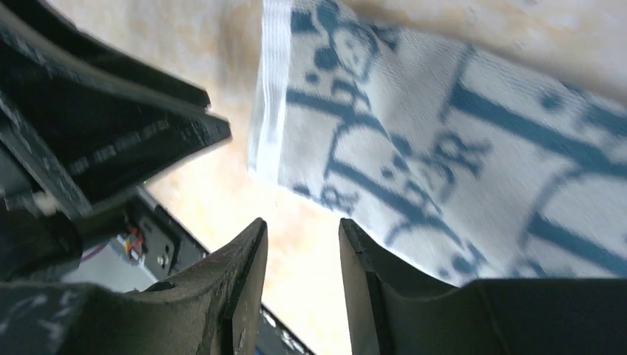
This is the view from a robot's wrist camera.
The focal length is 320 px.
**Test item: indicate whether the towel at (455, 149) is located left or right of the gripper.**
right

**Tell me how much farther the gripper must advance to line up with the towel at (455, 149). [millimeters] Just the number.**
23

